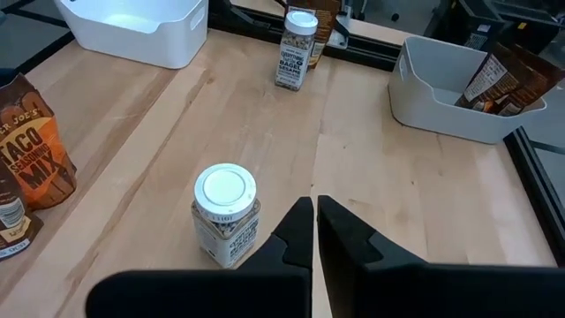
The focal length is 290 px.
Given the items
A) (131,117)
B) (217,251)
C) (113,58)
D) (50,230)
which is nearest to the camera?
(217,251)

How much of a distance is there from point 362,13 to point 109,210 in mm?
2873

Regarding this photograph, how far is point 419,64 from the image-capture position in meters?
0.496

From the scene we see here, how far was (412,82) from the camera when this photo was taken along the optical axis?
1.322 ft

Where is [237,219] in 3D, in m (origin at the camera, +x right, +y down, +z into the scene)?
(-0.034, 0.043, 0.205)

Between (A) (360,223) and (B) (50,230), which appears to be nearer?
(A) (360,223)

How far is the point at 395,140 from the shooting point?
42.3 centimetres

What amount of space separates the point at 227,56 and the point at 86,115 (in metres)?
0.235

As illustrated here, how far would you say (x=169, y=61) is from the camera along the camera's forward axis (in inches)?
17.10

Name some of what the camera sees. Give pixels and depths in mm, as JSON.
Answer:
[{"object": "white-lidded jar", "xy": [226, 215], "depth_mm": 196}]

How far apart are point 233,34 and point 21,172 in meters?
0.411

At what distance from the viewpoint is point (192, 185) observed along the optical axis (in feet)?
1.067

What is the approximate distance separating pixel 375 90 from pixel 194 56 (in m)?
0.315

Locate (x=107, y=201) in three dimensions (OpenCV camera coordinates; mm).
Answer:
(-186, 44, 297)

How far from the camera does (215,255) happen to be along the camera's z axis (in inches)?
10.02

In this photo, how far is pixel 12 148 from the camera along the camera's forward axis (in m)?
0.229

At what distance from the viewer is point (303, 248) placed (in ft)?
0.219

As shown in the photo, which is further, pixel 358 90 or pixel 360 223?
pixel 358 90
